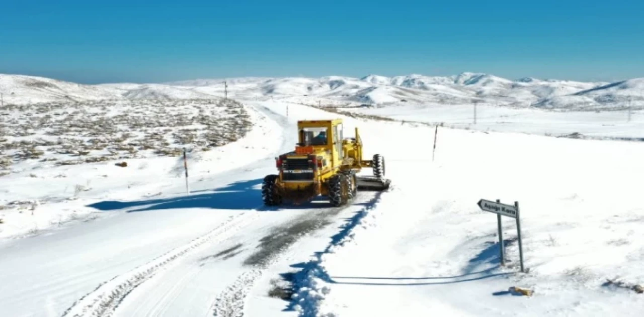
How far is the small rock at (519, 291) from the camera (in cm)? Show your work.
Edges: (508, 289), (533, 293)
Physical size ≈ 34.6 cm
Size in the image = √((533 − 508)² + (293 − 289)²) = 25 px
Focal length ≈ 520 px
Depth = focal length × physical size / size in the image = 520 × 34.6 / 25 = 719.7 cm
